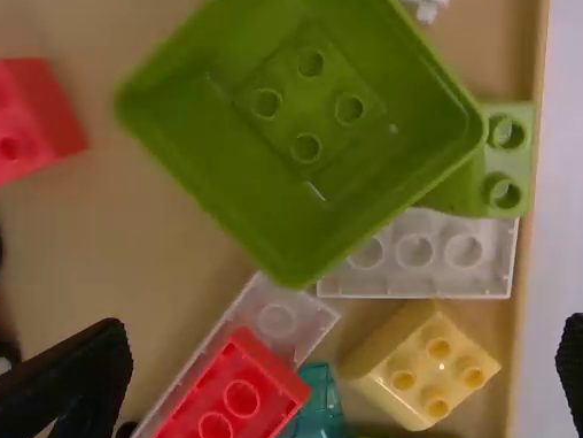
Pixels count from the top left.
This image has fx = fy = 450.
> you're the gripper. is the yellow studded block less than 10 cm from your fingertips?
Yes.
